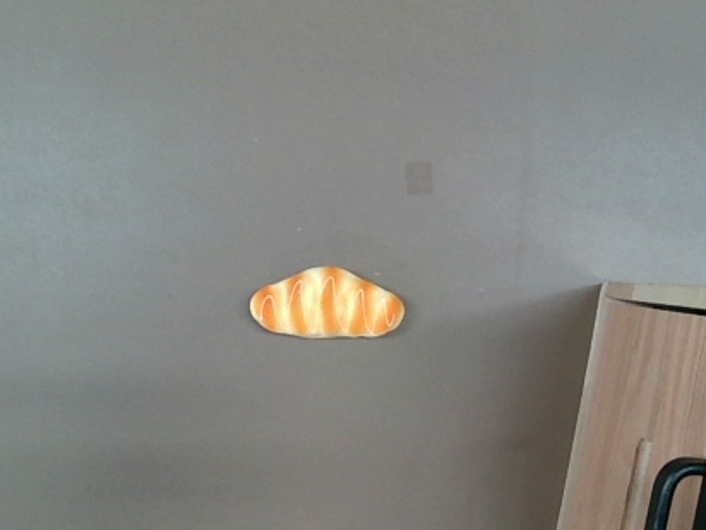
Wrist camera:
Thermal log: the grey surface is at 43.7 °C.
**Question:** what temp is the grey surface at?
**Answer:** The grey surface is at 43.7 °C.

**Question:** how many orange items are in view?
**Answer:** Just one

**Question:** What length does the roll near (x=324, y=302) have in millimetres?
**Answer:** 134 millimetres

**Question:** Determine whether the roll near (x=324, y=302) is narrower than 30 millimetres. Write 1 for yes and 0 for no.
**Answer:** 0

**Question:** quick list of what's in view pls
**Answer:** Bread roll, wood-grain object, black curved part, grey surface

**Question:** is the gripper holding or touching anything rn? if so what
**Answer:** Nothing that I can see

